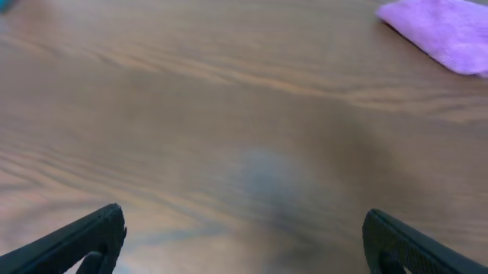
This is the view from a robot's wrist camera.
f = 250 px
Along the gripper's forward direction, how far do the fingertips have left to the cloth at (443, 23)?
I'd say 30.1 cm.
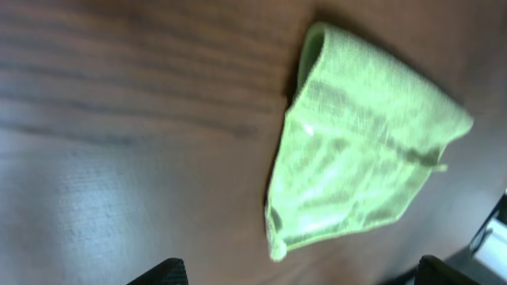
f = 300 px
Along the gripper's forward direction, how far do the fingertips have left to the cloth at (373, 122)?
I'd say 23.0 cm.
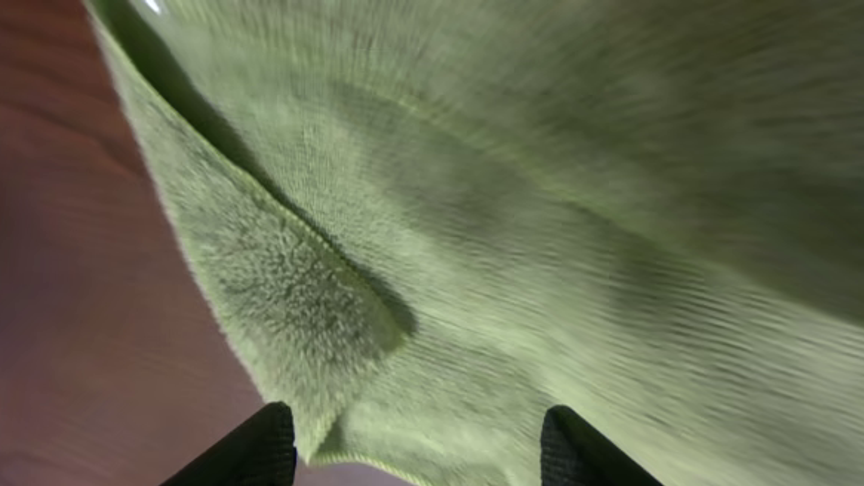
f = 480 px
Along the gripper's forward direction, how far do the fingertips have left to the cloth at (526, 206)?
I'd say 4.5 cm.
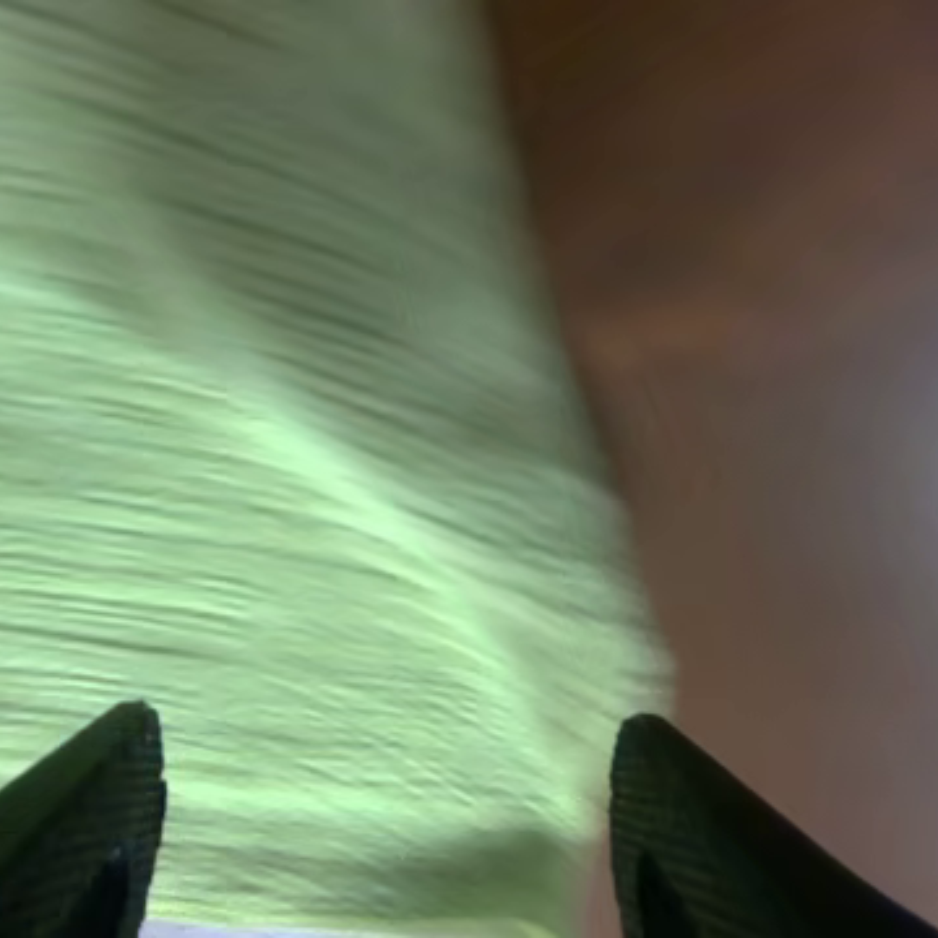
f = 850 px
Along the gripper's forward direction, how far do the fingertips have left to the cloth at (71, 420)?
I'd say 6.4 cm.
